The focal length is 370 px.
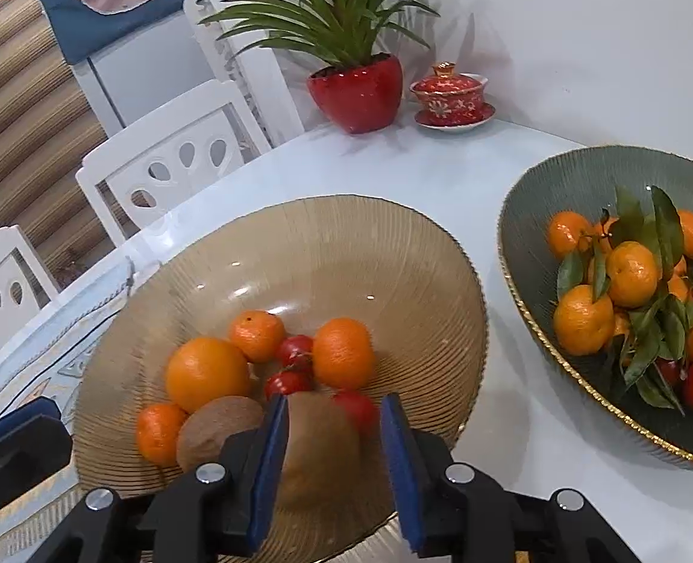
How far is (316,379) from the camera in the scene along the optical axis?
240 millimetres

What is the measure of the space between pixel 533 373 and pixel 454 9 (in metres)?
0.514

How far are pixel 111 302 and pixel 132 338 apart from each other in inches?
6.88

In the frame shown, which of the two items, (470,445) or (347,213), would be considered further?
(347,213)

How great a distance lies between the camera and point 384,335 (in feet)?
0.818

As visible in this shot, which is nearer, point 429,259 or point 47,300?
point 429,259

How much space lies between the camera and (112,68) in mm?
813

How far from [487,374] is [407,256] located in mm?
93

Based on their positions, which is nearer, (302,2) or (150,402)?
(150,402)

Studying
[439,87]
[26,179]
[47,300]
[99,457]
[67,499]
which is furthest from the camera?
[26,179]

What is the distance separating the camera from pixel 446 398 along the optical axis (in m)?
0.176

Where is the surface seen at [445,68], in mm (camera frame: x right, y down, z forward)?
(137, -295, 439)

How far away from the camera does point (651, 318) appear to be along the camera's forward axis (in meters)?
0.152

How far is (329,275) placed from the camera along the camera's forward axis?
28.8cm

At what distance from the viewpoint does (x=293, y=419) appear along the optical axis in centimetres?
15.7

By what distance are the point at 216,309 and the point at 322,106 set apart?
0.411m

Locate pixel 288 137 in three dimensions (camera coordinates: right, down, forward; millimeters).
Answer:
(-122, -315, 762)

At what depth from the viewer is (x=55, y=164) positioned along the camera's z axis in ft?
4.267

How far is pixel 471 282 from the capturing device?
18.5cm

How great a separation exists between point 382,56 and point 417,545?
2.062 feet

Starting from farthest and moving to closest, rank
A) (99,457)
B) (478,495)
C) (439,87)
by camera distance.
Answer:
(439,87) > (99,457) > (478,495)

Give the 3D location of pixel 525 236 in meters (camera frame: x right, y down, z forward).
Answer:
(0.117, -0.031, 0.222)

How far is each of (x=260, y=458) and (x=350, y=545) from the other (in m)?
0.064
